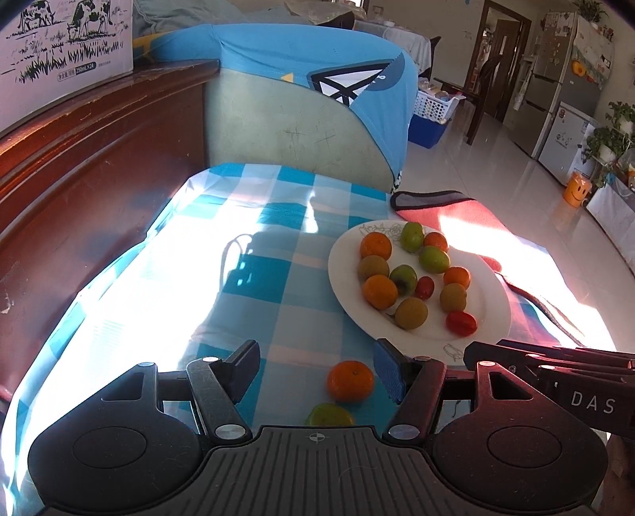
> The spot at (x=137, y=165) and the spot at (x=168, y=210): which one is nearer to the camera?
the spot at (x=137, y=165)
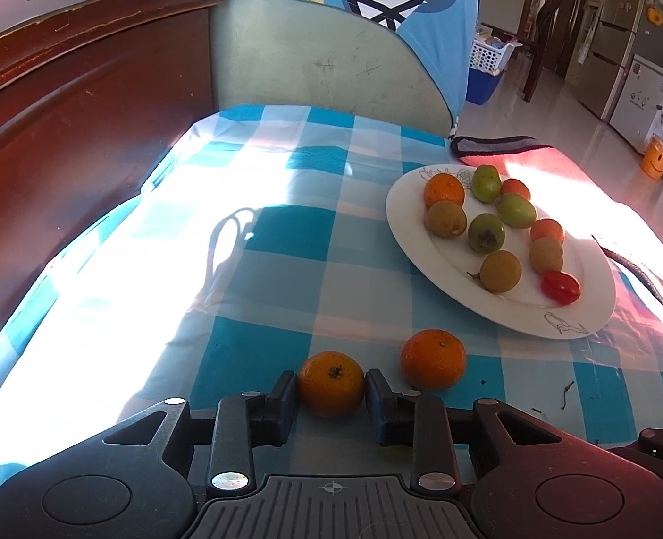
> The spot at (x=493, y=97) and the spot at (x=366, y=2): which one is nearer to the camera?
the spot at (x=366, y=2)
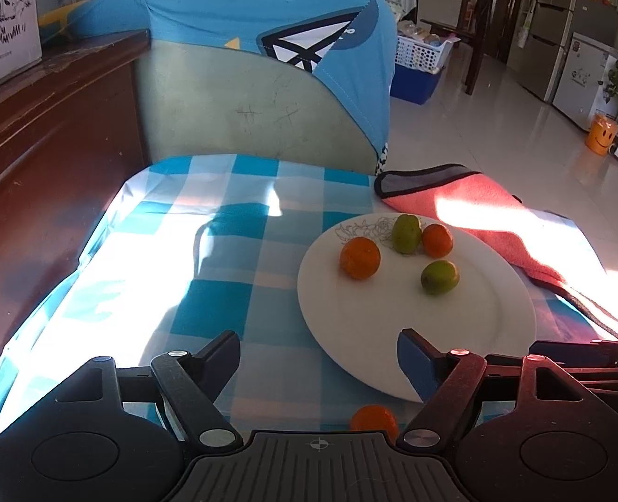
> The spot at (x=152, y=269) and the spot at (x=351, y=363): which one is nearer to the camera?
the spot at (x=351, y=363)
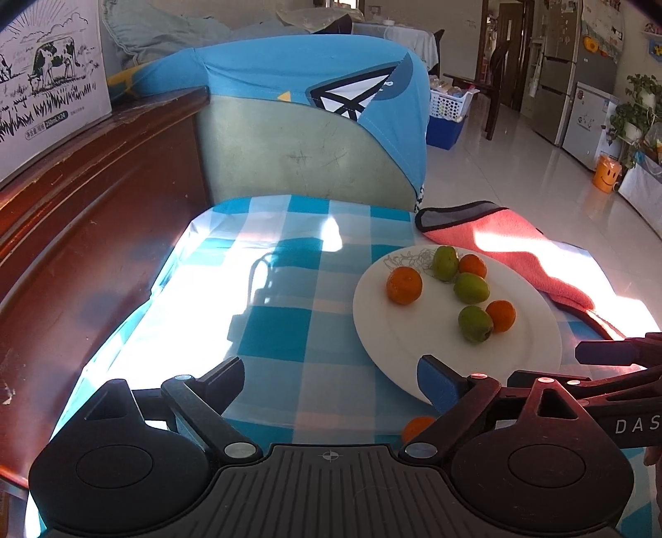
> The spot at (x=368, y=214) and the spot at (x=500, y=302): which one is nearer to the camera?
the spot at (x=500, y=302)
